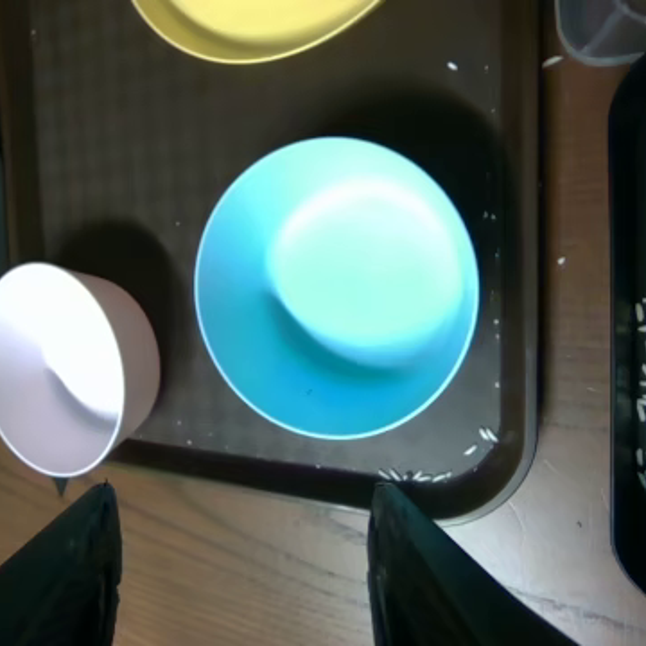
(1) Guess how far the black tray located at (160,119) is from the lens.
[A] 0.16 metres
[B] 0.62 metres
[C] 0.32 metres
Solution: [C]
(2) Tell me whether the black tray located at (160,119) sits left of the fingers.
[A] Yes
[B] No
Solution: [A]
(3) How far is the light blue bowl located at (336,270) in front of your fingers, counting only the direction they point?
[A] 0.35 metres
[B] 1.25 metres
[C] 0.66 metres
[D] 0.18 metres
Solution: [D]
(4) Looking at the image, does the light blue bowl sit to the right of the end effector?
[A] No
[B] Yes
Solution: [B]
